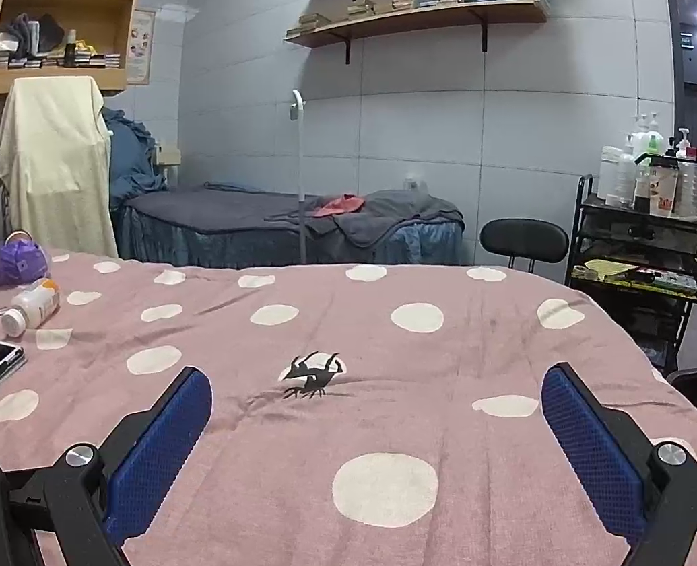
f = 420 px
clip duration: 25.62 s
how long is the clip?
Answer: 25.62 s
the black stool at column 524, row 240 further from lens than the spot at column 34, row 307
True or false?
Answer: True
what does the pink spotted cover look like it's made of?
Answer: Woven fabric, maybe cotton
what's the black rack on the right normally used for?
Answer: It's normally used for storing bottles and other supplies.
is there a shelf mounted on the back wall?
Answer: Yes, there's a shelf up on the back wall.
